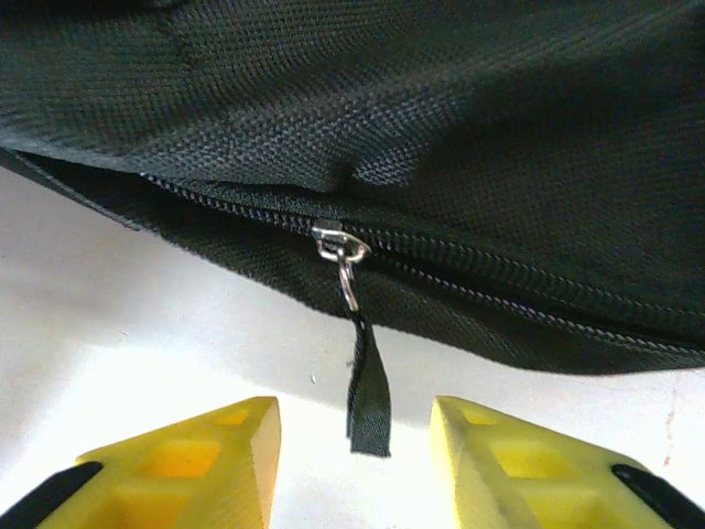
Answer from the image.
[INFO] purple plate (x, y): Can't see any purple plate.
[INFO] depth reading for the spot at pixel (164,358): 0.174 m.
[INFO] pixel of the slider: (335,244)
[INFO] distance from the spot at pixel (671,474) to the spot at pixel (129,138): 0.202 m.
